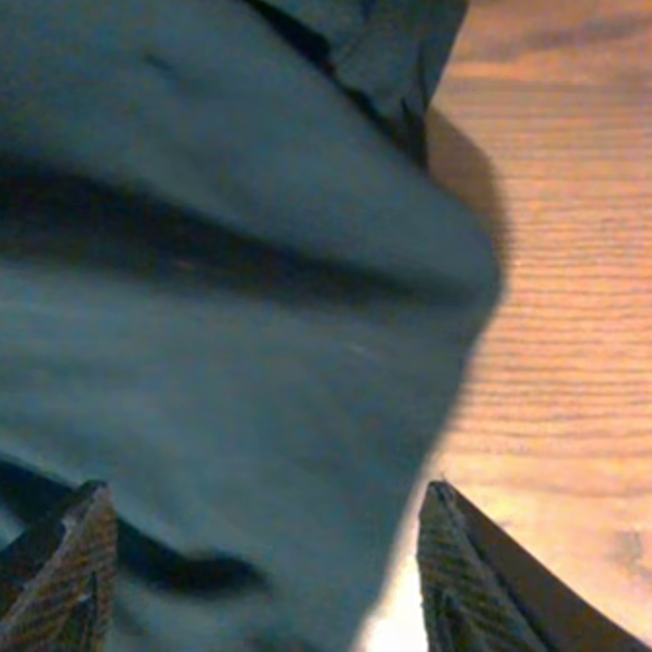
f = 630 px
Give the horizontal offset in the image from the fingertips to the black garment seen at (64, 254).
left 0.080 meters

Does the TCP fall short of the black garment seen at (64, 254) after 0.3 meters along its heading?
nope

